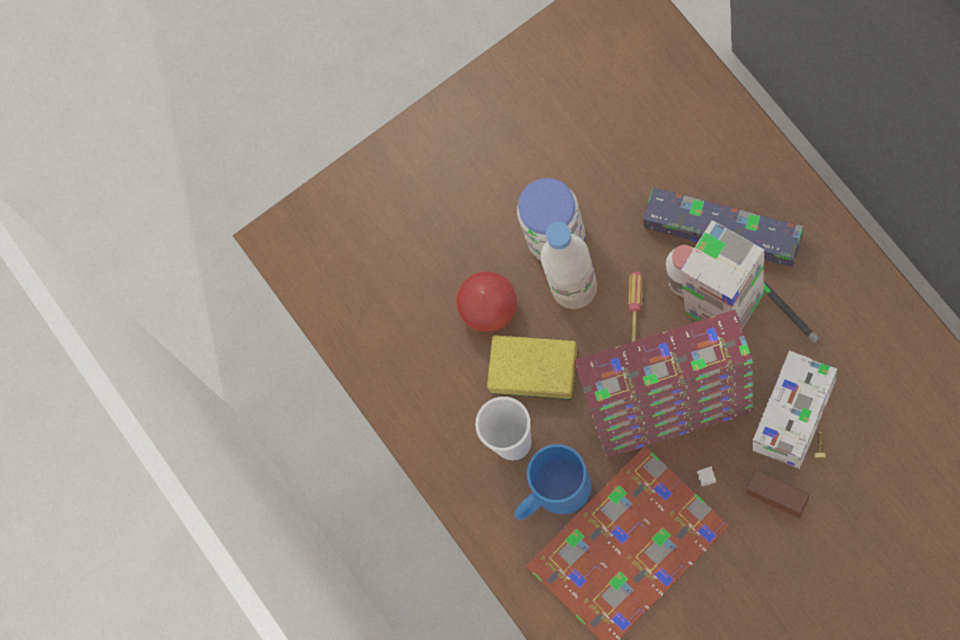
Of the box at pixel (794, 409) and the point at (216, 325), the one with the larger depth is the point at (216, 325).
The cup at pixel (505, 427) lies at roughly 2.66 metres from the camera.
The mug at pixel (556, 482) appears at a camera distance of 2.63 metres.
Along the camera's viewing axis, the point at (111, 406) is 2.11 metres out.
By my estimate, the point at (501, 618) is 3.25 metres from the camera.
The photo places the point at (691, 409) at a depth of 2.51 metres.
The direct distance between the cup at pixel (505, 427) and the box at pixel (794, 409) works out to 0.37 metres.
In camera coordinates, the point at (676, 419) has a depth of 2.54 metres.
